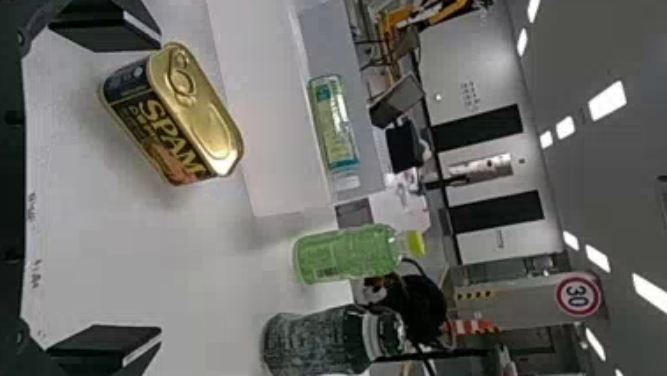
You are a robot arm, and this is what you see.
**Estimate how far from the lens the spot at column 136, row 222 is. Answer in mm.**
272 millimeters

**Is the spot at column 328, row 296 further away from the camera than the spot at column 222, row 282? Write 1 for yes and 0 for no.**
1

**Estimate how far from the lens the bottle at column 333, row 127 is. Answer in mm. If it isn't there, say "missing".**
587 millimeters

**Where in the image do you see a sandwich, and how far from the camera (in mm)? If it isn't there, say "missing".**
missing

